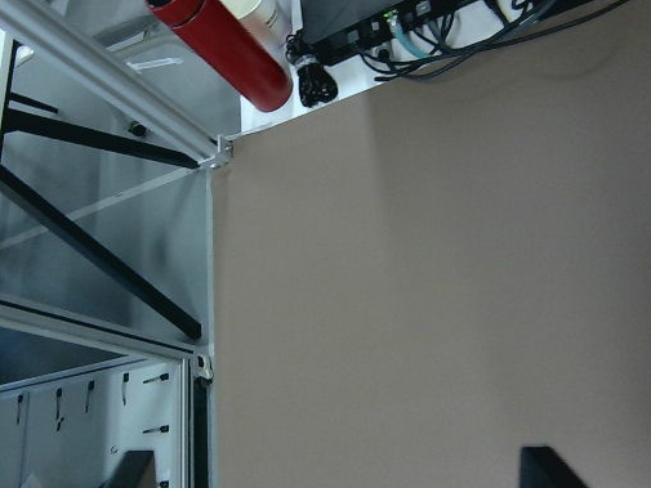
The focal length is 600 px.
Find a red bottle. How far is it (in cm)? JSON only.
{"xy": [217, 35], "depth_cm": 65.2}
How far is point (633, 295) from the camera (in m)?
0.48
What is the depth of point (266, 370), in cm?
63.9
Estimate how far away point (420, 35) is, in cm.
66.3
